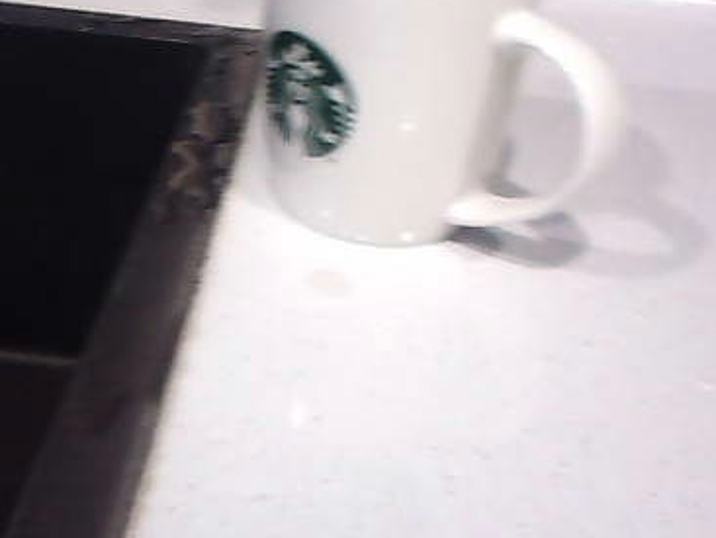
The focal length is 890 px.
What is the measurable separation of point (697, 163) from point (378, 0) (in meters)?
0.18

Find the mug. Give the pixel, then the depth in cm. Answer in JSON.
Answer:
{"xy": [409, 71], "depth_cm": 25.2}

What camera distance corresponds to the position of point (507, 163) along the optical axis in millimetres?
350

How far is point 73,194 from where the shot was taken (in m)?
0.45

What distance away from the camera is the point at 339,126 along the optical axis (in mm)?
267

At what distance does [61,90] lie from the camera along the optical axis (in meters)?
0.42

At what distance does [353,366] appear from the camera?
24.7 cm

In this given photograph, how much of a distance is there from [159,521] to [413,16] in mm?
146

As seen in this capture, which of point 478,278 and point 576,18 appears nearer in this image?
point 478,278

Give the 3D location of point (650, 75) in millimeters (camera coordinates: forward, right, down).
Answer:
(436, 139, -93)

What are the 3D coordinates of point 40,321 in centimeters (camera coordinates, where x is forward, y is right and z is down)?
(49.5, -18.0, 3.0)

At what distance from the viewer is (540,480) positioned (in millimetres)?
223

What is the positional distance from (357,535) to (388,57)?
5.06 inches

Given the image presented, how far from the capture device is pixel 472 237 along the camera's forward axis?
30.5cm

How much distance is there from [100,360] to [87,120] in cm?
22.6

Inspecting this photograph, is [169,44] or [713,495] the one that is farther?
[169,44]

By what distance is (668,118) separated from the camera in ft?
1.31

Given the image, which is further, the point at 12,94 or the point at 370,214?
the point at 12,94
